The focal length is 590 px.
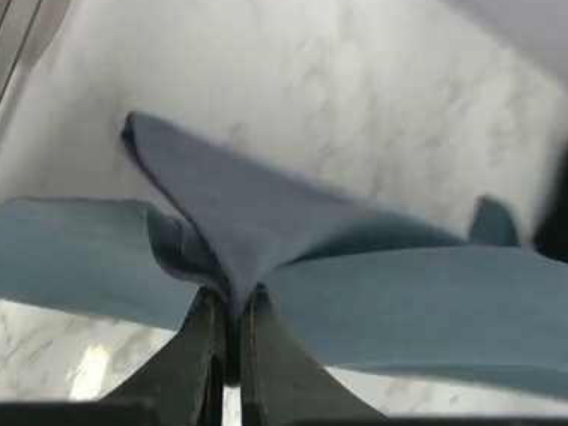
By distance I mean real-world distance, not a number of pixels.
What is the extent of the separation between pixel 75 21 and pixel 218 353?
1.255 feet

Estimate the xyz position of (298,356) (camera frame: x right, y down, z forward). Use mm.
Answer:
(2, 23, 95)

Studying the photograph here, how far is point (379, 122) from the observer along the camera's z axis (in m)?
0.57

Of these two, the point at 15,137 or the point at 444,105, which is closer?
the point at 15,137

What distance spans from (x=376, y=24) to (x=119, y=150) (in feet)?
0.92

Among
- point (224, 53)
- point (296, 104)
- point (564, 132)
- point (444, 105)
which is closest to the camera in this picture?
point (224, 53)

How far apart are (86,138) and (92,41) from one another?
72mm

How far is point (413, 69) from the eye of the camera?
0.59 meters

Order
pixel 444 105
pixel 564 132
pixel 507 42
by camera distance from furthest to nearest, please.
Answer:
pixel 564 132 → pixel 507 42 → pixel 444 105

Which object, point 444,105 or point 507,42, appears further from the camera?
point 507,42

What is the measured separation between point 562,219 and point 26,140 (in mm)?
557

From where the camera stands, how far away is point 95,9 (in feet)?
1.39

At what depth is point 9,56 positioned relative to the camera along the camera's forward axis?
0.39m

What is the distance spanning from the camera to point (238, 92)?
48.6 centimetres

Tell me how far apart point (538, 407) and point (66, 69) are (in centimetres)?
62.3

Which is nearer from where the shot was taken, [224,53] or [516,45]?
[224,53]

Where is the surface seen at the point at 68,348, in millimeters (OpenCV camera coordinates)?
(-155, 98, 412)

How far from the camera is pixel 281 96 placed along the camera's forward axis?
0.51m

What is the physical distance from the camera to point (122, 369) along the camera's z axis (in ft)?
1.42

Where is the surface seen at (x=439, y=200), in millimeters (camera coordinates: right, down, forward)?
(156, -13, 607)

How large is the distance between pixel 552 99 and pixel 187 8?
1.500 ft

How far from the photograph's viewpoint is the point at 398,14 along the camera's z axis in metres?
0.58

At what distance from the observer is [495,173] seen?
65.2 centimetres
